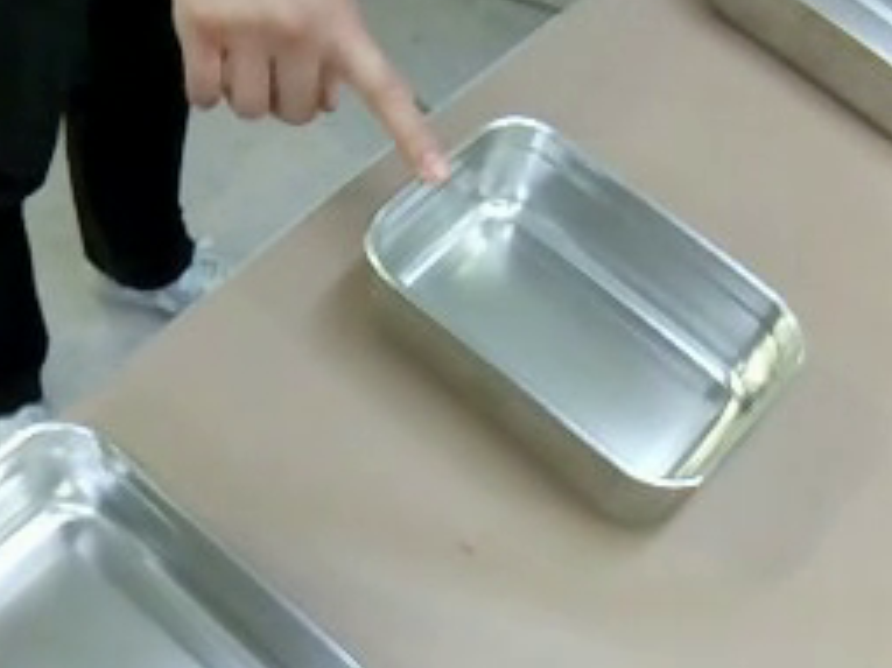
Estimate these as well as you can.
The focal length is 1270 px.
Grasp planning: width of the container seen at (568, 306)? roughly 18.3 centimeters
